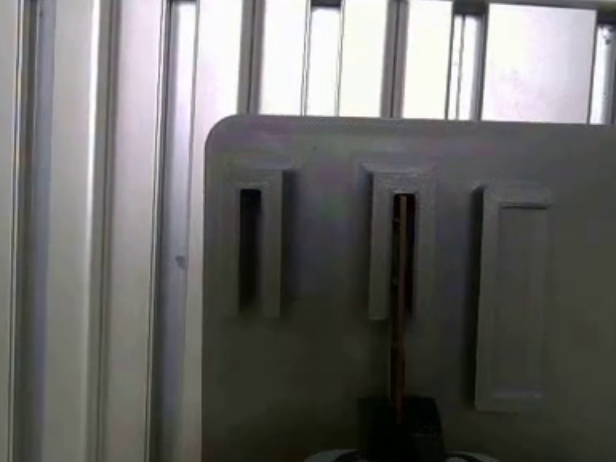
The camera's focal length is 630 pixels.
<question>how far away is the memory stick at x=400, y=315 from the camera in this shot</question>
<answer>~16.3 cm</answer>
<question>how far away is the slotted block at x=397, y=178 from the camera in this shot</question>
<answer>~15.2 cm</answer>
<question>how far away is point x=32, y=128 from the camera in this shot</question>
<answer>~18.3 cm</answer>
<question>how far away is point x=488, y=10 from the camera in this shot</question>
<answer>~17.0 cm</answer>
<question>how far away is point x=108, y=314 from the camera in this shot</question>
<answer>~18.3 cm</answer>
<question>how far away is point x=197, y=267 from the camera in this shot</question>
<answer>~18.0 cm</answer>
